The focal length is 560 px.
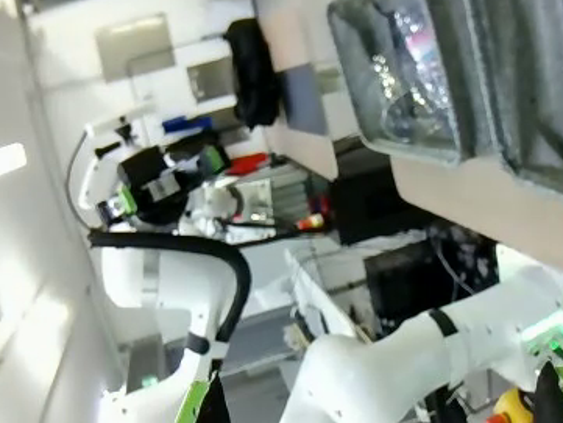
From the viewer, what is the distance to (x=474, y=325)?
0.78 metres

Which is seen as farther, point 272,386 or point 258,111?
point 272,386

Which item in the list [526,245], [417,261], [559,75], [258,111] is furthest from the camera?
[417,261]

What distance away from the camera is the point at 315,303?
2.29 m

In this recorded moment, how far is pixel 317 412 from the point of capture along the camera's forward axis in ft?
2.54

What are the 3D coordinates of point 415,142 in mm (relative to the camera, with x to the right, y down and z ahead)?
(180, -94, 760)

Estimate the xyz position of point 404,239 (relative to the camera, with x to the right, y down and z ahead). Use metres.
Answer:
(0.631, 0.143, 2.901)

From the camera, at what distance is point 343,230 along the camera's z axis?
1913mm

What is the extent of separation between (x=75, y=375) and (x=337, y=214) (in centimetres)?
262.0

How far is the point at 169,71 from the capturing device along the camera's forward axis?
4406 millimetres

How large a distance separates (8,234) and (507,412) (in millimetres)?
3123

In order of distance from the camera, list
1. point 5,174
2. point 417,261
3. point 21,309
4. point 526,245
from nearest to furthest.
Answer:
point 526,245
point 417,261
point 21,309
point 5,174

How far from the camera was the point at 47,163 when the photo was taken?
418.3 centimetres

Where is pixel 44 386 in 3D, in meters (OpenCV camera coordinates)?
(-1.384, 0.984, 3.019)

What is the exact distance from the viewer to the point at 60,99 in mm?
4275

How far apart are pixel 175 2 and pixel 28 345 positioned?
2740mm

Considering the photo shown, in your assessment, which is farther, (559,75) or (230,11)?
(230,11)

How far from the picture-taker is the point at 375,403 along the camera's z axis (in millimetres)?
704

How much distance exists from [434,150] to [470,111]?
0.312 feet

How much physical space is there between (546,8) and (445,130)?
284 mm

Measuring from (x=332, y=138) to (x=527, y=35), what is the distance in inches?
53.80

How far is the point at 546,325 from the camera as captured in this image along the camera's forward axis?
77.0cm
